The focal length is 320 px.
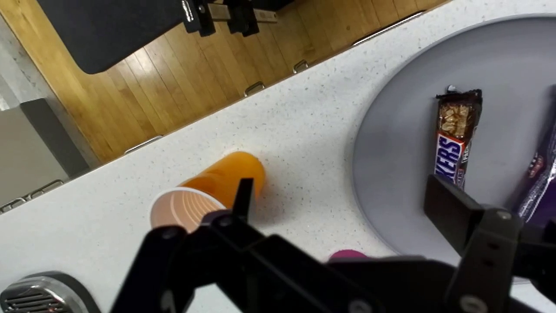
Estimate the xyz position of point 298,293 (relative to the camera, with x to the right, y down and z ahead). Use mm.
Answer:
(4, 34, 76)

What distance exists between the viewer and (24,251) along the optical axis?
0.58 metres

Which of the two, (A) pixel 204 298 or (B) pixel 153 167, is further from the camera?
(A) pixel 204 298

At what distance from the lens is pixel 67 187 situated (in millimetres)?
481

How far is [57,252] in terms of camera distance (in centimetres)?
55.2

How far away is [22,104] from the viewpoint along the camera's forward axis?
4.908ft

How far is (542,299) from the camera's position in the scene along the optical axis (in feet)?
1.13

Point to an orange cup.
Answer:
(236, 173)

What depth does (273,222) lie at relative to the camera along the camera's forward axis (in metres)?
0.40

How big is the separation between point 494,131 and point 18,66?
198.5 cm

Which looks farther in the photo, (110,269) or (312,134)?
(110,269)

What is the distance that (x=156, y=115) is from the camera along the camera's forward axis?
4.733ft

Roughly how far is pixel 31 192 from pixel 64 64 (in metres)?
0.60

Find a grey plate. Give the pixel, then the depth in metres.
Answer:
(386, 144), 0.316 metres

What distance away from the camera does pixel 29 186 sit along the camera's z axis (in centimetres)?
142.0

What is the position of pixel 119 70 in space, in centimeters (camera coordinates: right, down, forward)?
(-71.6, -36.4, 140.7)

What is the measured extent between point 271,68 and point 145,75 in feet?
1.89

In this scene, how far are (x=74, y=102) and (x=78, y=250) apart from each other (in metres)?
1.28

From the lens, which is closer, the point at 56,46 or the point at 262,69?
the point at 262,69
